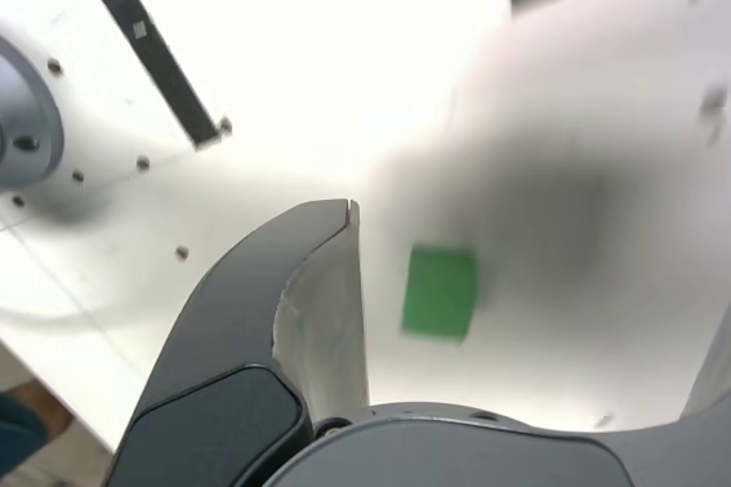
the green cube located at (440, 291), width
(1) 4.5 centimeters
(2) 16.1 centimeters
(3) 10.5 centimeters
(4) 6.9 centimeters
1
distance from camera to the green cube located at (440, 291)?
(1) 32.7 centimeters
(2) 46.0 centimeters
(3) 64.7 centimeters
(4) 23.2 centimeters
1
